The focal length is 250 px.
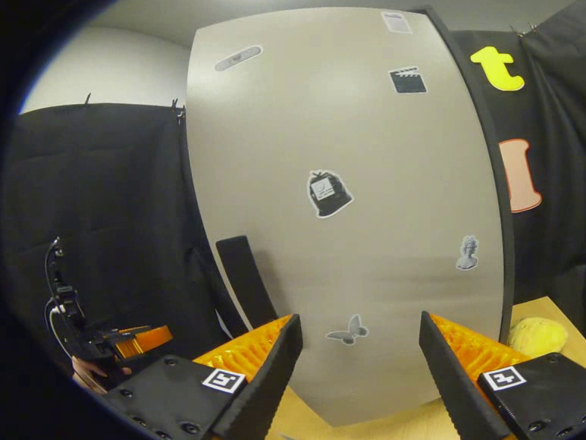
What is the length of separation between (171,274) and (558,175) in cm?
172.3

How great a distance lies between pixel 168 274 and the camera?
3.522ft

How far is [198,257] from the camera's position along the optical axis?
1.212 meters

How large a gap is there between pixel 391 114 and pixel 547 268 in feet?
3.077

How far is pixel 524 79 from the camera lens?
1.416 feet

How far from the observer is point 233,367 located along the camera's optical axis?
8.9cm

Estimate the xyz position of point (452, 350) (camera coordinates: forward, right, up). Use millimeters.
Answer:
(80, 69, -72)

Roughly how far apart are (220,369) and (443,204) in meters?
0.285

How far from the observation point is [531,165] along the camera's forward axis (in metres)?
0.502

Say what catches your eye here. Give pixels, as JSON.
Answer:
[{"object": "cabinet door", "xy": [343, 227]}]

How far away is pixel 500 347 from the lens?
0.067 m

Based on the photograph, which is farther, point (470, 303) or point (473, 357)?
point (470, 303)

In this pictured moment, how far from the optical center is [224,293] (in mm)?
1223

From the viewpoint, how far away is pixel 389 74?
23.6 cm

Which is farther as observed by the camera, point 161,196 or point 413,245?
point 161,196

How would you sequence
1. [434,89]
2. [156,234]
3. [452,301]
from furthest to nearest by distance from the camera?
[156,234] > [452,301] > [434,89]

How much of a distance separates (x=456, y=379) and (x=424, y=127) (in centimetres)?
28.4

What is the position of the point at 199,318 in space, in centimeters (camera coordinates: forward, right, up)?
(109.0, -51.2, -55.1)
